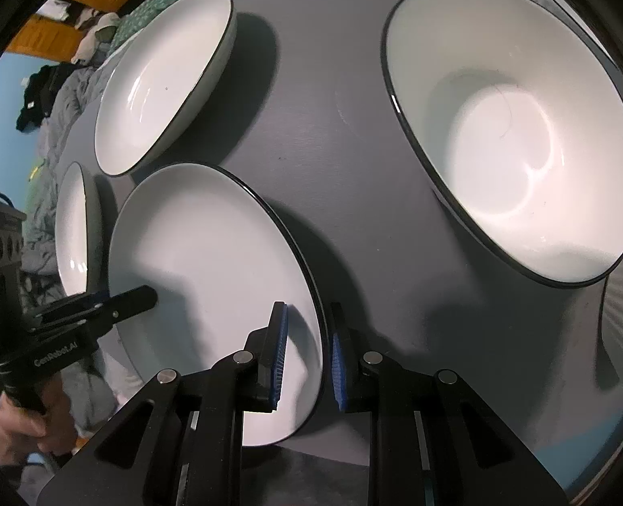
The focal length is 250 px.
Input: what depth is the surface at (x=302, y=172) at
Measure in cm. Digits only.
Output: 16
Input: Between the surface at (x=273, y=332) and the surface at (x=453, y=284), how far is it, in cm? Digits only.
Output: 11
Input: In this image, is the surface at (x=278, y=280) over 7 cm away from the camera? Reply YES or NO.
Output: YES
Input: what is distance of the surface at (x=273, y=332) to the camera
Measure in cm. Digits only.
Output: 10
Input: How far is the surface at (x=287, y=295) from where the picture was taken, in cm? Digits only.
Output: 13
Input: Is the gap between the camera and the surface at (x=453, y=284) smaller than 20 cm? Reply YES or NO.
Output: YES
